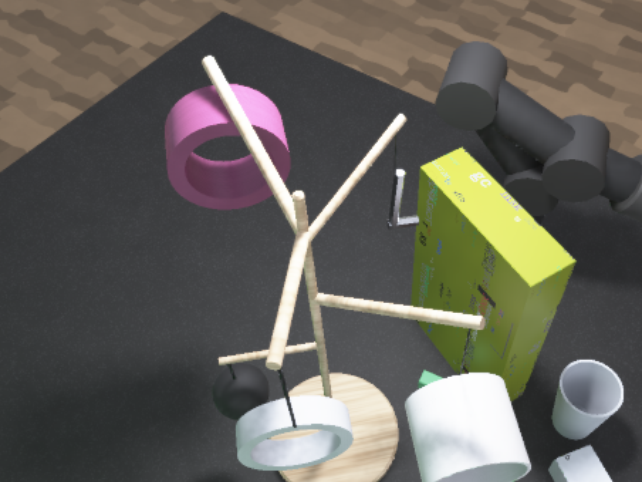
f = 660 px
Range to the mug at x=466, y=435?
51.9 cm

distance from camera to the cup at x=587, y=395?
78.5 cm

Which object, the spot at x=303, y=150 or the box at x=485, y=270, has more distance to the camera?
the spot at x=303, y=150

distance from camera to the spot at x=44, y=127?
230.6 cm

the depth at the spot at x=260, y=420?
53.0 cm

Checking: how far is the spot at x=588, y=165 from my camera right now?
71.5 cm

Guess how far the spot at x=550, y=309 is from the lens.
65.0 cm

